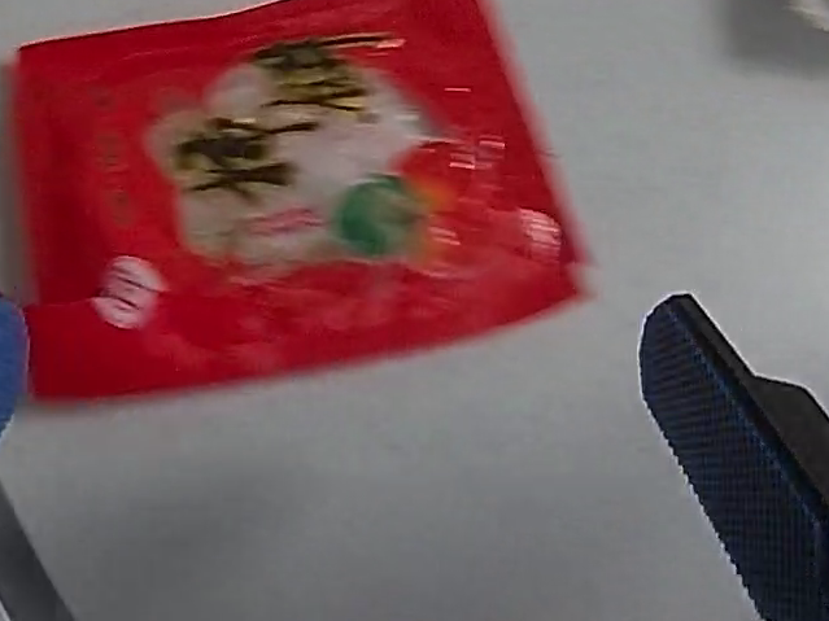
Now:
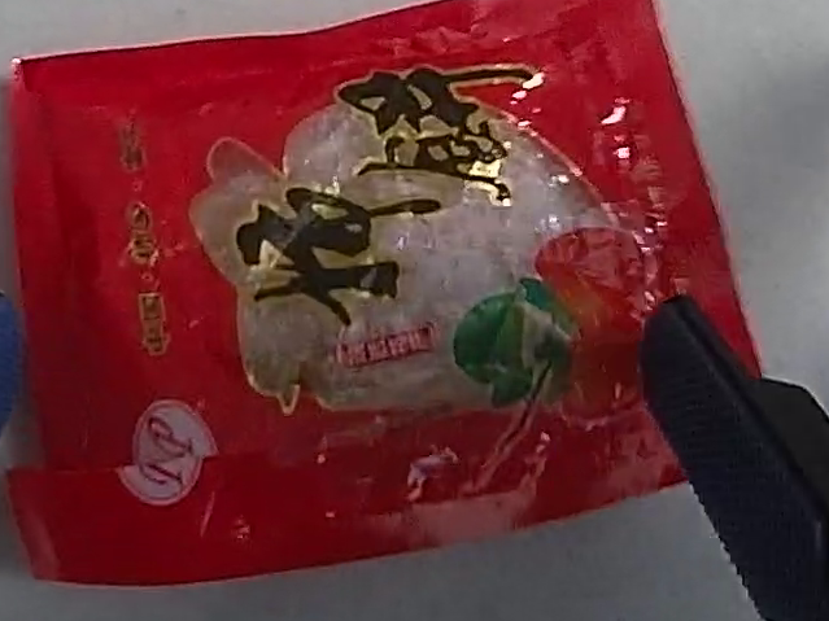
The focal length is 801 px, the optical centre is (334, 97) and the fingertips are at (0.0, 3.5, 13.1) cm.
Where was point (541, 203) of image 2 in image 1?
[396, 123]
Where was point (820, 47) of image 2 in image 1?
[646, 9]
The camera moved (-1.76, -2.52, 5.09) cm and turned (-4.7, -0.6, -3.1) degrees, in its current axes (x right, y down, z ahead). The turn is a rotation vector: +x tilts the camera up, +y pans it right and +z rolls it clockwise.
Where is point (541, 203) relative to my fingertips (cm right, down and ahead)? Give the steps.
Same point in image 1: (396, 123)
Lens distortion: small
Corrected for the turn = (396, 123) rotated by (4.7, 0.6, 3.1) degrees = (405, 61)
Disparity in y = 61 - 203 = -142 px
Pixels from centre = 61 - 97 = -36 px
Depth = (focal length · move down - pixels from centre · move ahead) / disparity = (801 · (-2.52) - (-36) · 5.09) / (-142) = (-2018.52 - (-183.24)) / (-142) = -1835.28 / (-142) = 12.9 cm
Right of the camera ≈ 3.5 cm
Down from the camera ≈ 1.8 cm
From the fingertips = (right, down, depth) - fingertips = (3.5, 1.8, 12.9) - (0.0, 3.5, 13.1) = (3.5, -1.7, -0.2) cm
Between the fingers? maybe
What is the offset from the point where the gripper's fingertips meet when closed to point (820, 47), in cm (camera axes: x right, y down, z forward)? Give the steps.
Same point in image 1: (646, 9)
Lens distortion: too large to triangulate
Depth by eye ≈ 14.9 cm
Right of the camera ≈ 10.4 cm
Down from the camera ≈ -1.1 cm
From the fingertips = (right, down, depth) - fingertips = (10.4, -1.1, 14.9) - (0.0, 3.5, 13.1) = (10.4, -4.6, 1.8) cm
Between the fingers? no
